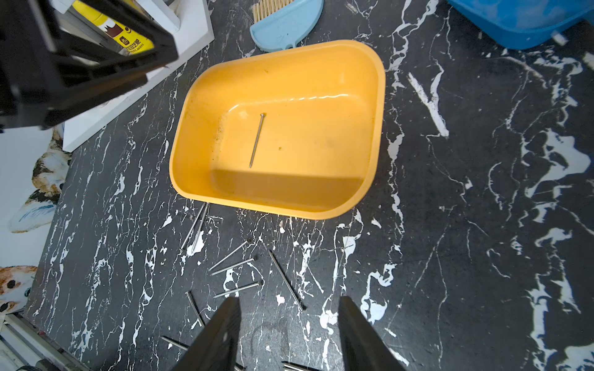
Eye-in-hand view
1. Order the surface at (x=62, y=273) and the surface at (x=377, y=104) by distance to the camera: which is closest? Reply in plain English.
The surface at (x=377, y=104) is in front.
2. How far back from the lens is the surface at (x=236, y=177) (inches)? Reply in plain English.
Maybe 11.8 inches.
3. Which has the lower depth value, the surface at (x=129, y=106) or the surface at (x=496, y=96)? Reply in plain English.
The closer one is the surface at (x=496, y=96).
